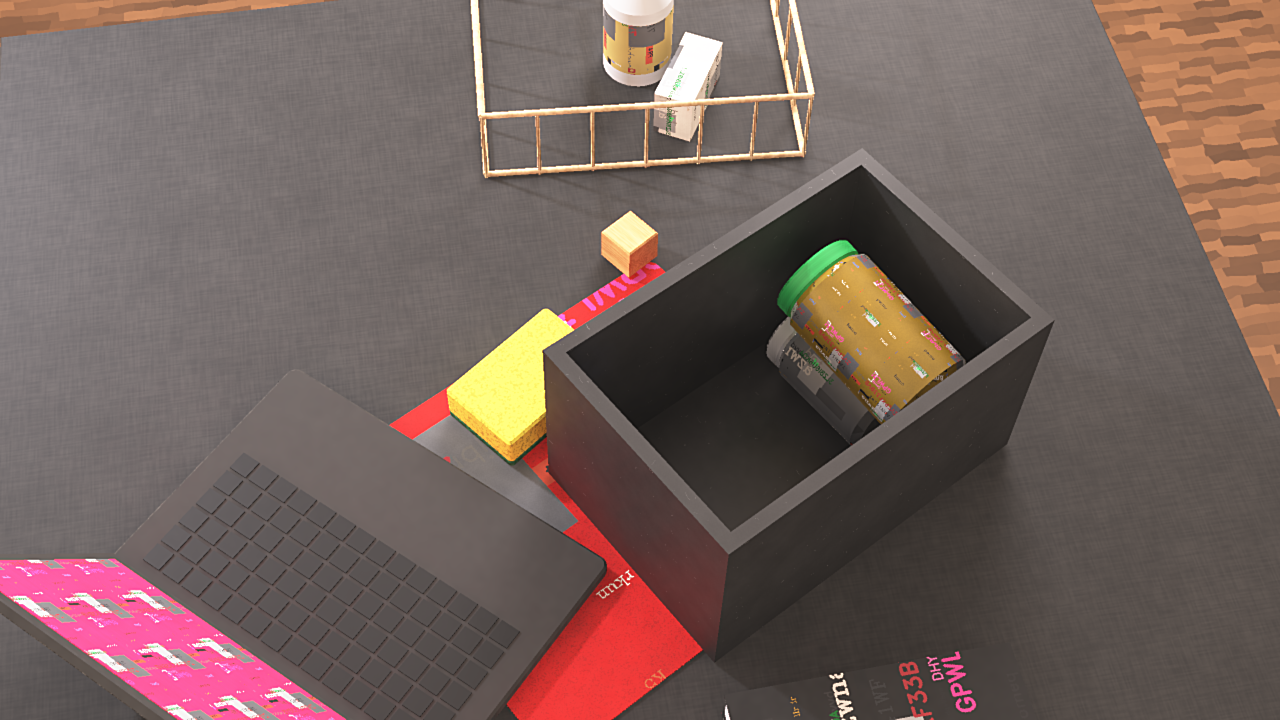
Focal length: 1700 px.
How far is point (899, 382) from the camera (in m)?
1.208
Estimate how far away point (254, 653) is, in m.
1.208
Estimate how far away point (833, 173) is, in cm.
126.4
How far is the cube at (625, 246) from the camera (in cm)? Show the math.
Physical span ≈ 4.4 cm
Opposite edges: (609, 259), (650, 228)
Apparent span = √((650 − 609)² + (259 − 228)²) = 51 px
Depth = focal length × physical span / apparent span = 1700 × 4.4 / 51 = 146.7 cm
